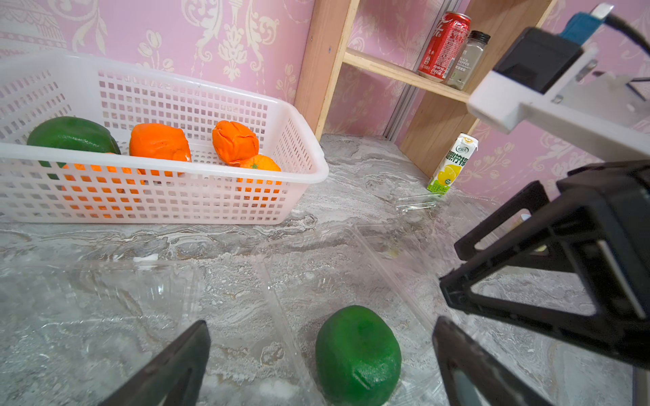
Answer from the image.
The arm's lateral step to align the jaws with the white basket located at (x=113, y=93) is 31.5 centimetres left.
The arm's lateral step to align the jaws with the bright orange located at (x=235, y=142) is 14.0 centimetres left.
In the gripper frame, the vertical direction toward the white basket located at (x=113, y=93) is up.
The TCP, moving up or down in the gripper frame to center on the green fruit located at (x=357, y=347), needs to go 8.8 centimetres down.
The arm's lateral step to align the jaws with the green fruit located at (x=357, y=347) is 2.7 centimetres right.
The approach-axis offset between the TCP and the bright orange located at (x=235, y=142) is 30.5 centimetres.
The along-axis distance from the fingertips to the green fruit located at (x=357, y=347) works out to 4.7 centimetres.
